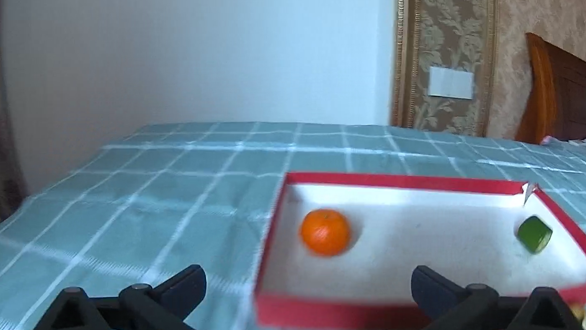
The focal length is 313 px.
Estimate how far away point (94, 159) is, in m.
0.475
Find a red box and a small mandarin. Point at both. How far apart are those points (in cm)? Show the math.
Red box: pixel (330, 314), depth ≈ 17.9 cm
Small mandarin: pixel (326, 231), depth ≈ 24.7 cm
Gap across the image ≈ 4.3 cm
Depth gap = 24.7 - 17.9 = 6.8 cm
Straight-line distance = √(gap across the image² + depth gap²) = √(4.3² + 6.8²) = 8.0 cm
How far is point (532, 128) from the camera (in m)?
0.961
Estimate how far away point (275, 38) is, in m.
0.790
